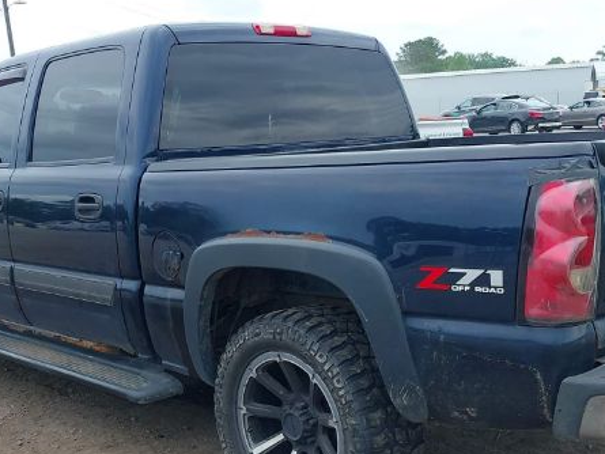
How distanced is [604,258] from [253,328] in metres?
1.34

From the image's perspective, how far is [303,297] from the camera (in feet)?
11.5

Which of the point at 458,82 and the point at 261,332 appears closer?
the point at 261,332

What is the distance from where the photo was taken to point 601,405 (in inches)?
99.5

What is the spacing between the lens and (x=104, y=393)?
16.9 ft

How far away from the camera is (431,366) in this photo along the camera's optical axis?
9.11 feet

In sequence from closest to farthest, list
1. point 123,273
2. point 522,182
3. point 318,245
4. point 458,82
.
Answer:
point 522,182, point 318,245, point 123,273, point 458,82

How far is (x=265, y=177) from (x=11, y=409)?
2.61 meters

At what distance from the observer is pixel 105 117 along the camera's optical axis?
4.11m

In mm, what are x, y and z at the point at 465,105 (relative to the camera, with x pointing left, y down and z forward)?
(-7352, -5443, 40281)

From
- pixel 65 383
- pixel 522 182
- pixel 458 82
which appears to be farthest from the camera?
pixel 458 82

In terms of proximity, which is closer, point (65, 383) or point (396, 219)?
point (396, 219)

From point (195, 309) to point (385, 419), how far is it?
94 centimetres

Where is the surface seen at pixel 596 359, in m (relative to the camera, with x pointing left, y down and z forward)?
(-0.89, 0.41, 2.66)

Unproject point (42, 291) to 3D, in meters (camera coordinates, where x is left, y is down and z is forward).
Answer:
(1.32, 0.33, 4.37)

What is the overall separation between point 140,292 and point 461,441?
5.67 ft

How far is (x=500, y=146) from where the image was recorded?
2.74m

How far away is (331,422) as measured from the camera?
10.3 ft

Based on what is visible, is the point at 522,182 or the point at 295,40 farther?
the point at 295,40

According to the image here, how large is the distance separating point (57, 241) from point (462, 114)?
34160 millimetres

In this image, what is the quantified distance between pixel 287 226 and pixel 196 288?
0.55m

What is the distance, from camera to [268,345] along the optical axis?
10.8 ft

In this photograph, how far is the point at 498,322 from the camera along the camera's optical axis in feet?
8.64
